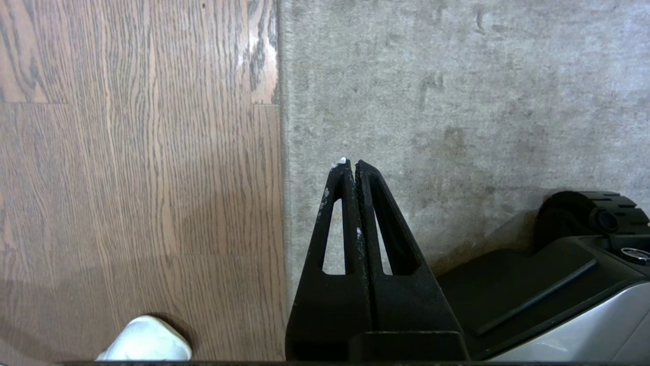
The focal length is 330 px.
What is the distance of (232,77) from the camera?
1.451 ft

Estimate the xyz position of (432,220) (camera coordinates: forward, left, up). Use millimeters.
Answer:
(491, -169, -47)

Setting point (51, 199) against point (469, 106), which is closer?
point (469, 106)

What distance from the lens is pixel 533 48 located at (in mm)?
417

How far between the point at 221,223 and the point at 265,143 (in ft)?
0.474

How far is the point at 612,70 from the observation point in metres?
0.422

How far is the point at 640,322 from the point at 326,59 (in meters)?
0.401

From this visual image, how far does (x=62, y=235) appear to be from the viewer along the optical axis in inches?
20.76

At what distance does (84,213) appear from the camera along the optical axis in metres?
0.515

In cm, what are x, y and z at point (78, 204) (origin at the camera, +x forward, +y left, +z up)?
(51.0, 36.6, -2.4)

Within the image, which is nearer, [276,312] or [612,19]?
[612,19]

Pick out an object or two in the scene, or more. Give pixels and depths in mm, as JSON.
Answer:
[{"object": "wheel", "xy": [584, 213], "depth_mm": 390}]

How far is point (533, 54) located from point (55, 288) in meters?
0.808

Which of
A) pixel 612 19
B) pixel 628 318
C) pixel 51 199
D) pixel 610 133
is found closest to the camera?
pixel 628 318

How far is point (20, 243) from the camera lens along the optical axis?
53.5 centimetres

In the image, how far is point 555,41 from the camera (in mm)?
414

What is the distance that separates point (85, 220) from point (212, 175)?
220mm

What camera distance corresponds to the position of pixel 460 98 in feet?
1.438
